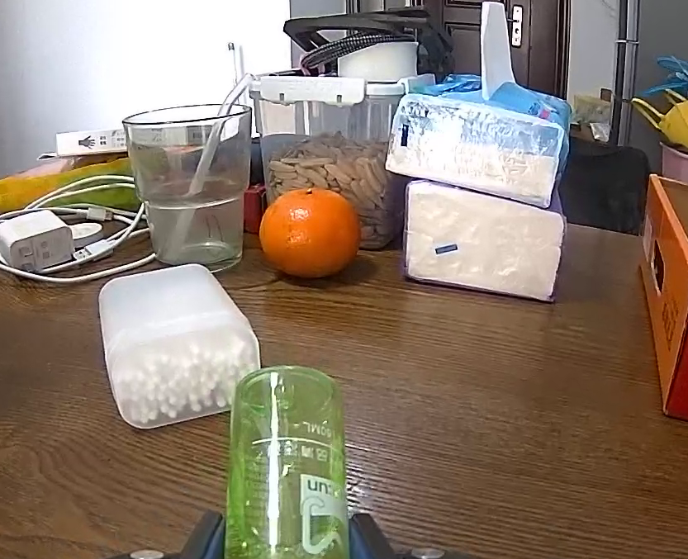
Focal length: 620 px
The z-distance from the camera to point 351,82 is 0.396 m.
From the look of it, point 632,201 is 1.455 m from the camera.
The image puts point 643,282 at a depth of 0.410 m.
